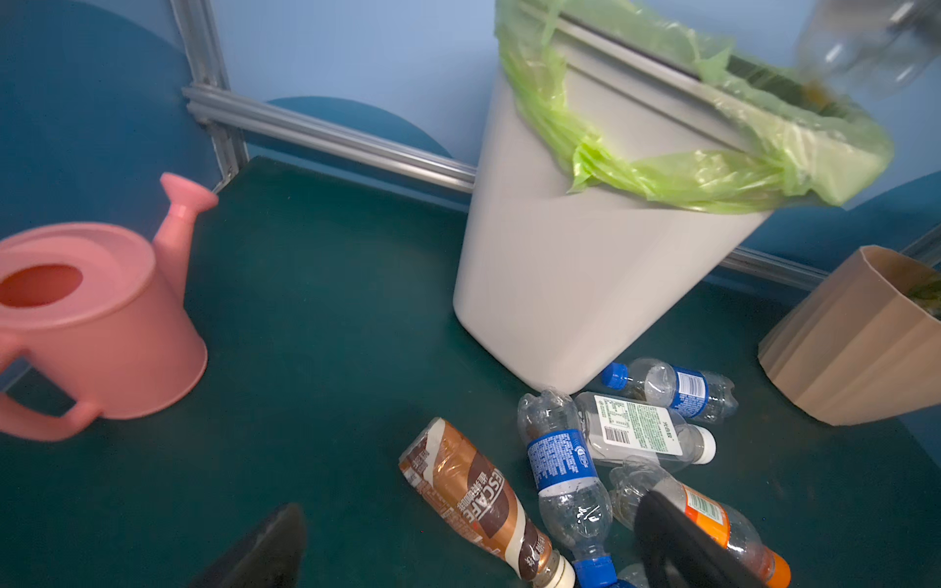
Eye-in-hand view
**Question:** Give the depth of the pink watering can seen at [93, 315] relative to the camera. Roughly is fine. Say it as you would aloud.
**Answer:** twenty-one centimetres

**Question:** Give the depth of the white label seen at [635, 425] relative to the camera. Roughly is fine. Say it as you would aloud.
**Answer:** thirty-five centimetres

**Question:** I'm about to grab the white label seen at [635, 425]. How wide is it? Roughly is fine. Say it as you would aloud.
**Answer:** five centimetres

